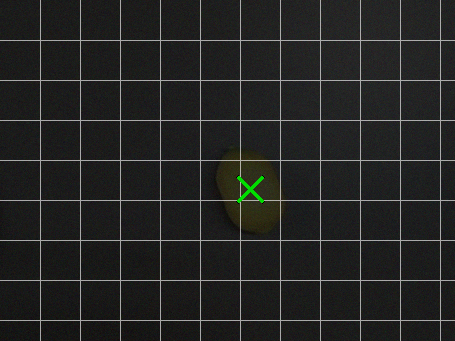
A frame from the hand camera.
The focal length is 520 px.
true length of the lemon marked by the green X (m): 0.096
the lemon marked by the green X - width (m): 0.060
